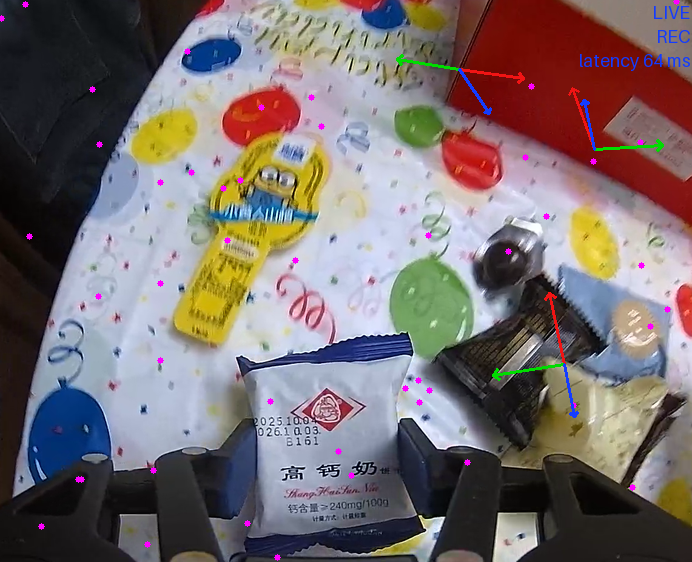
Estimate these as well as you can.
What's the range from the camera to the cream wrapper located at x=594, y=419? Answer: ~15.6 centimetres
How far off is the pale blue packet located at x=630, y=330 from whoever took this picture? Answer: ~21.7 centimetres
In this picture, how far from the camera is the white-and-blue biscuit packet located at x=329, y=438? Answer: ~14.2 centimetres
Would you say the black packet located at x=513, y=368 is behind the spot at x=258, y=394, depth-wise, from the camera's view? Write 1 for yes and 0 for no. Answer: 1
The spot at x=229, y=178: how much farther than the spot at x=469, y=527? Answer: ~15.5 centimetres
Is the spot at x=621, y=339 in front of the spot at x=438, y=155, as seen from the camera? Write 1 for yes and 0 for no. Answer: 1
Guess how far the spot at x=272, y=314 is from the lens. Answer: ~20.6 centimetres
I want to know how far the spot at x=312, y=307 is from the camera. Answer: ~21.1 centimetres
